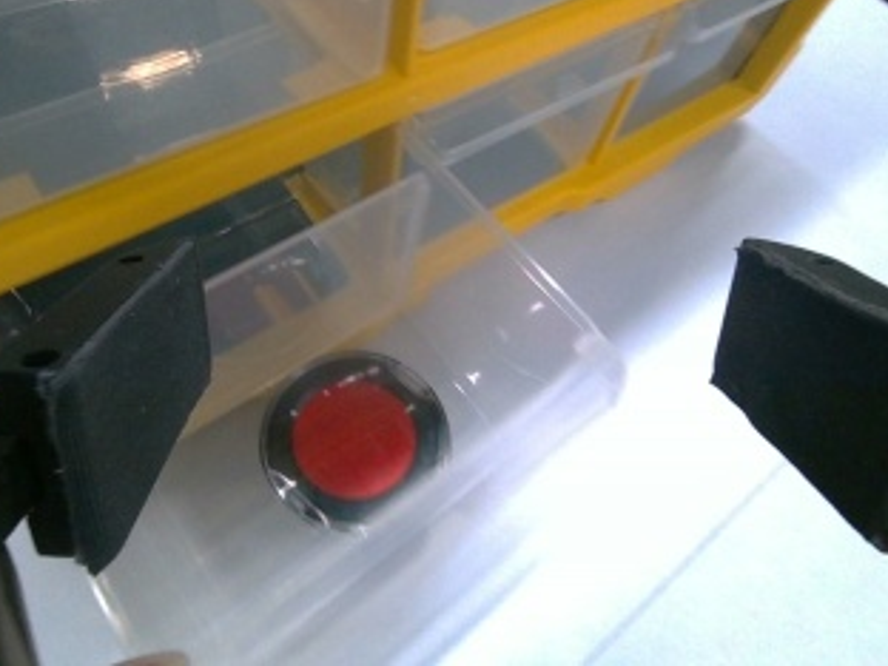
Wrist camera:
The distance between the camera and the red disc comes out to 20.0 cm.
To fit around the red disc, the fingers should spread 3.8 cm.
